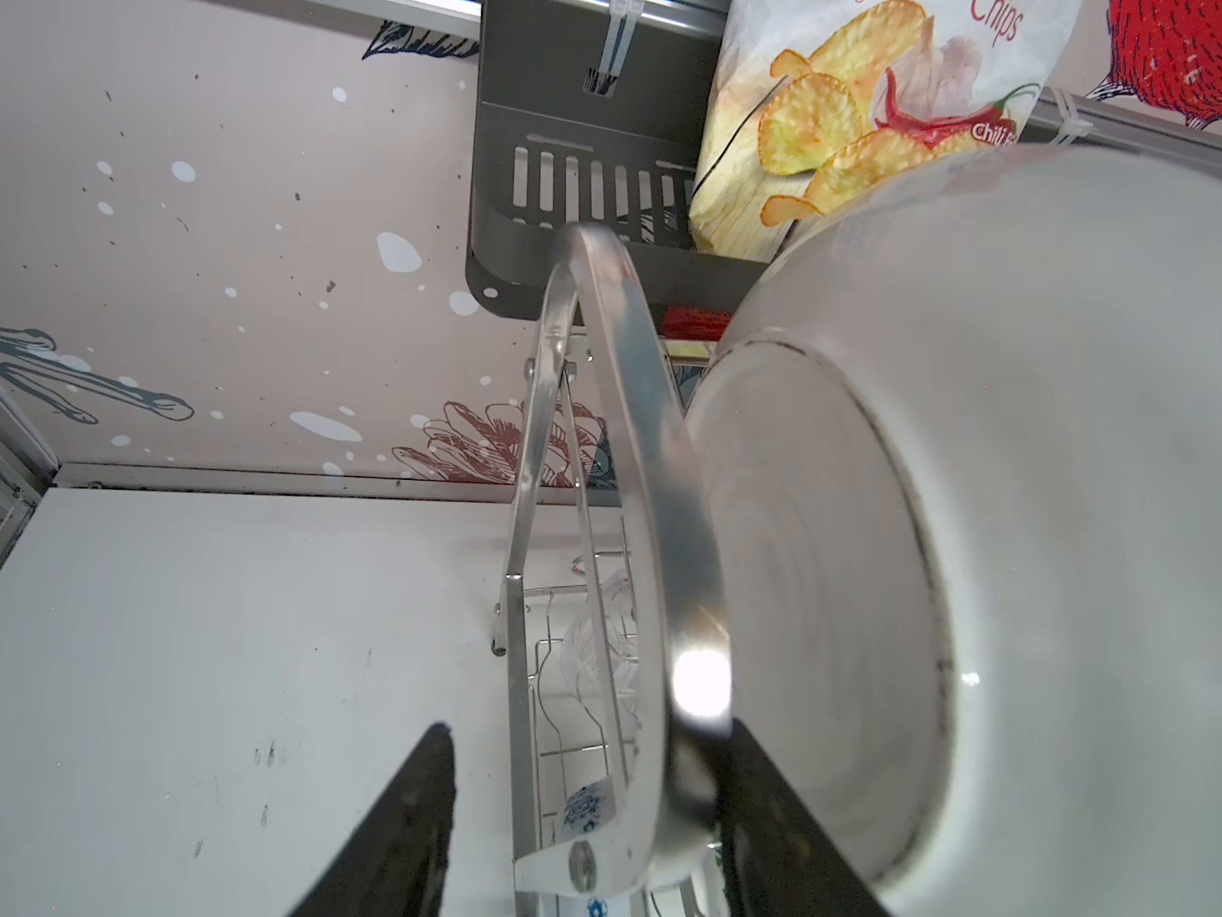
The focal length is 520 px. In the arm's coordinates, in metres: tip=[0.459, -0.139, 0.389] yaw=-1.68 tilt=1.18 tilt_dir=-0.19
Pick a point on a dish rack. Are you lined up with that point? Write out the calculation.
Dish rack: at (657, 746)
Spot straight below the gripper: (466, 877)
Offset right in the image ≈ 0.011 m
Offset up in the image ≈ -0.002 m
Image right, in the arm's axes = (cos(yaw), sin(yaw)) = (cos(-1.68), sin(-1.68)) = (-0.109, -0.994)
Image up, in the arm's axes = (-sin(yaw), cos(yaw)) = (0.994, -0.109)
Move = offset right × image right + offset up × image up = 0.011 × (-0.109, -0.994) + (-0.002) × (0.994, -0.109) = (-0.003, -0.011) m
Target = tip + move = (0.459, -0.139) + (-0.003, -0.011) = (0.456, -0.150) m
Distance to move = √((-0.003)² + (-0.011)²) = 0.011 m
Lined up (within 0.02 m)? 0.011 < 0.02, so yes
